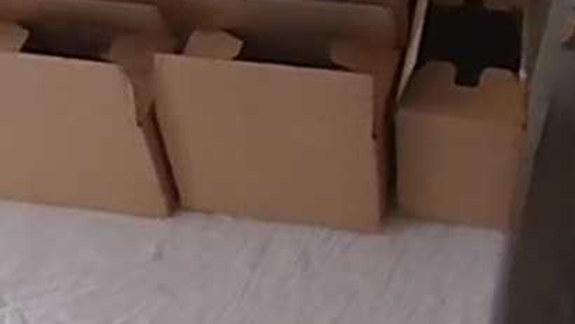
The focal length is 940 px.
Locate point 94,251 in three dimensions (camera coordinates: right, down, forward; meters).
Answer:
(-0.211, 0.099, 1.049)

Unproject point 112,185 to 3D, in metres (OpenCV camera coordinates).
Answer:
(-0.193, 0.026, 1.056)

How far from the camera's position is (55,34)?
104.4 centimetres

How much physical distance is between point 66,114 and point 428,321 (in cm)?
42.9

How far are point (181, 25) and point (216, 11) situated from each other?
0.048 meters

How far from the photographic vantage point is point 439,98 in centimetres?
91.5

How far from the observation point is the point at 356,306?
95.9 cm

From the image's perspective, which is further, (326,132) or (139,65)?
(139,65)

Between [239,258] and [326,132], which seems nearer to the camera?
[326,132]

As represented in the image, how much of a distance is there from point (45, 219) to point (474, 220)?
18.82 inches

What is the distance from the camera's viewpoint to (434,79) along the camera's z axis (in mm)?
924

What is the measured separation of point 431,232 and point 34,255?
434 millimetres

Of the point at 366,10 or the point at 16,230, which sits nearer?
the point at 366,10

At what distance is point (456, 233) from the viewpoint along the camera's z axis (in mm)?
986

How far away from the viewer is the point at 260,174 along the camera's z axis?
0.992 metres

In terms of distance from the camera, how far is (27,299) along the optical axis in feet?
3.353

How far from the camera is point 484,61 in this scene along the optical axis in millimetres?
1011

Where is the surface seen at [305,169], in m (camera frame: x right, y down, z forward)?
(0.018, 0.007, 0.970)

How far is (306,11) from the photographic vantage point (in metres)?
0.965

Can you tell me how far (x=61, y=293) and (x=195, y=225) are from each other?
159mm

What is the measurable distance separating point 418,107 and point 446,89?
3.4 centimetres
